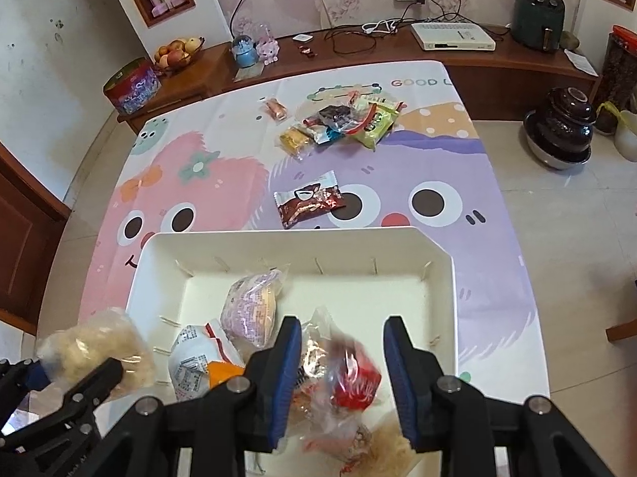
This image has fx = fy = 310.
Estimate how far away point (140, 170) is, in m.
0.497
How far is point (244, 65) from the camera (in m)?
1.164
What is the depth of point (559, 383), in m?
0.756
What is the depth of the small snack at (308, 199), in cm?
38.3
